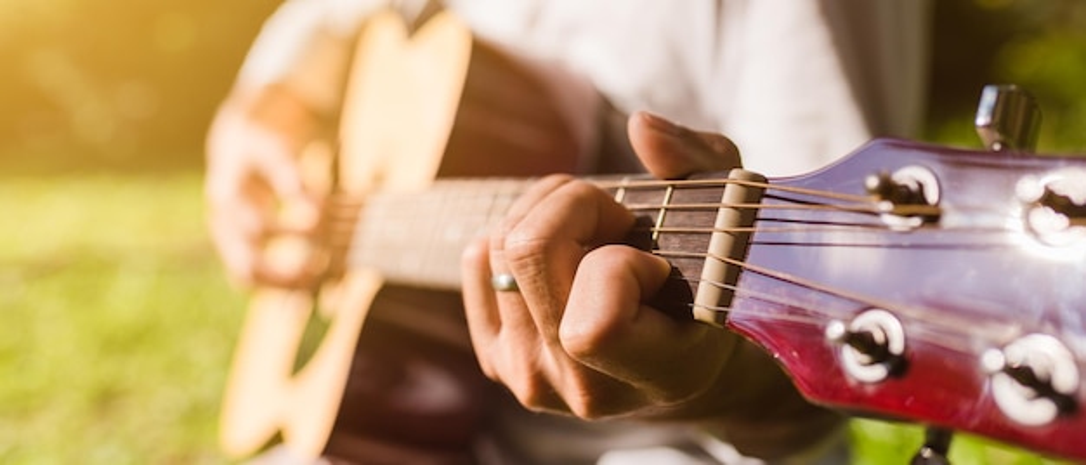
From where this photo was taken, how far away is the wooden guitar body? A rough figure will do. Approx. 1.2 meters
